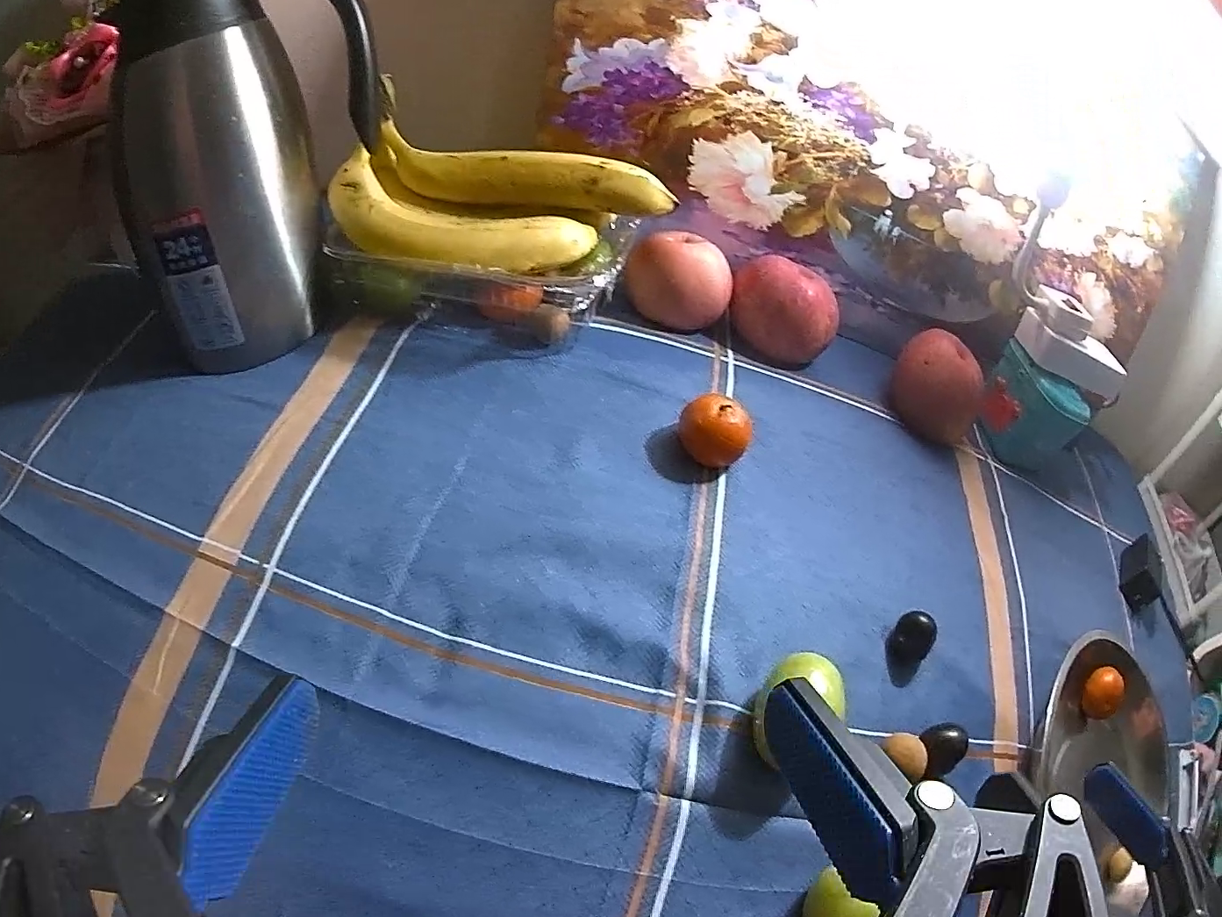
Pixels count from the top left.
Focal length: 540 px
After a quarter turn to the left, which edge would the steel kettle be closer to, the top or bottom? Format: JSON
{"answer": "bottom"}
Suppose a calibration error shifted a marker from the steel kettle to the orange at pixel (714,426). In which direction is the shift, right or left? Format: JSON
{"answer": "right"}
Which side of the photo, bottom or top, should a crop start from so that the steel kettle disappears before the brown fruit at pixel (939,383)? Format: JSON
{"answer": "top"}
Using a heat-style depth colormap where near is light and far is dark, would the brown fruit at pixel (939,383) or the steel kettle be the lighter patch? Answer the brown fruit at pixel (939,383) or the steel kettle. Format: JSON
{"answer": "the steel kettle"}
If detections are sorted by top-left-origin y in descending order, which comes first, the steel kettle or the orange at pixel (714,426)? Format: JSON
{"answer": "the orange"}
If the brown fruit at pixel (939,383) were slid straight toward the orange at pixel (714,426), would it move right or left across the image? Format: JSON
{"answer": "left"}
